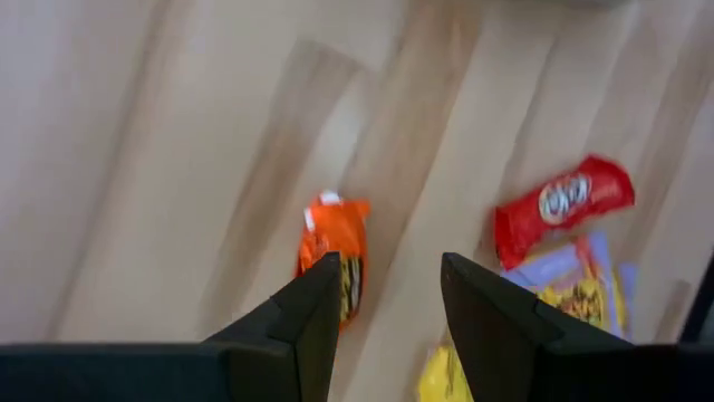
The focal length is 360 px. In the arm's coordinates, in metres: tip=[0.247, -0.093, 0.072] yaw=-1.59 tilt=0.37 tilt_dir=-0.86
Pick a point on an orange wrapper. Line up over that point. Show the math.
Orange wrapper: at (336, 216)
Going straight down, the gripper lands at: (346, 233)
Gap right in the image: about -0.003 m
Gap up in the image: about 0.008 m
Image right, in the arm's axes = (cos(yaw), sin(yaw)) = (cos(-1.59), sin(-1.59)) = (-0.019, -1.000)
Image up, in the arm's axes = (-sin(yaw), cos(yaw)) = (1.000, -0.019)
Move = gap right * image right + gap up * image up = -0.003 * (-0.019, -1.000) + 0.008 * (1.000, -0.019) = (0.008, 0.003) m
Target = tip + move = (0.247, -0.093) + (0.008, 0.003) = (0.255, -0.090) m
Length of the move = sqrt(0.008^2 + 0.003^2) = 0.009 m
Lined up to begin with (within 0.02 m)? 0.009 < 0.02, so yes
